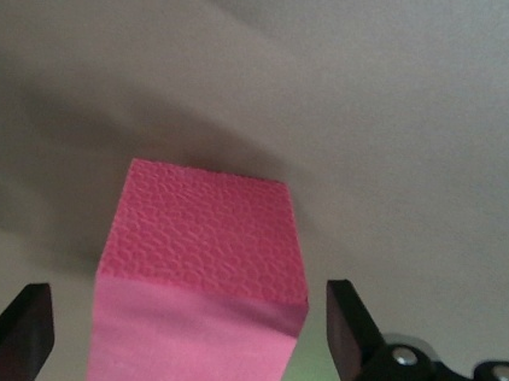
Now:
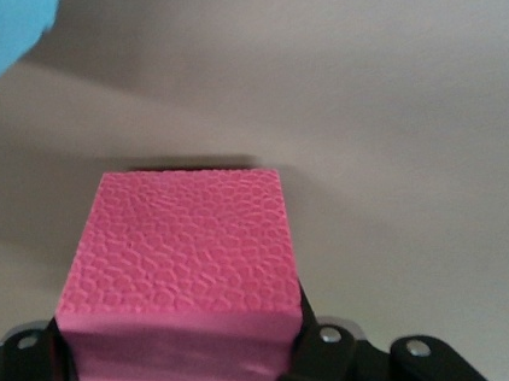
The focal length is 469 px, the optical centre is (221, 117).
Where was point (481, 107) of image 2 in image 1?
out of view
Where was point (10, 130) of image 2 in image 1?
[111, 39]
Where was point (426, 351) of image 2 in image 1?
on the gripper
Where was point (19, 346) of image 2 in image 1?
on the gripper
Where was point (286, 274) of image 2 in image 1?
moved
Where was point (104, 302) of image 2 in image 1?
moved
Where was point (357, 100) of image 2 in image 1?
[466, 94]
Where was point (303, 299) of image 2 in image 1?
on the gripper
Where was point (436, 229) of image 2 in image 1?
[489, 241]
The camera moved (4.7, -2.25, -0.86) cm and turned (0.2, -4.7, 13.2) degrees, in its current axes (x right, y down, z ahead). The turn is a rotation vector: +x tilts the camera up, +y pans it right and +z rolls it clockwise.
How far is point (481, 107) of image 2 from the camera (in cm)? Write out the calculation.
Same point in image 1: out of view, so can't triangulate
Estimated depth ≈ 16.6 cm
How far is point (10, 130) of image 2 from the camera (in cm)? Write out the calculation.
Same point in image 1: (111, 39)
Lens distortion: small
Without the rotation = (111, 39) rotated by (-0.2, 4.7, -13.2) degrees = (136, 64)
Shift in x = 136 − 10 = 126 px
Pixels from centre = 136 − 221 = -85 px
Depth = (focal length × move right − pixels from centre × move ahead) / shift = (469 × 4.7 − (-85) × (-0.86)) / 126 = (2204.3 − 73.1) / 126 = 2131.2 / 126 = 16.9 cm
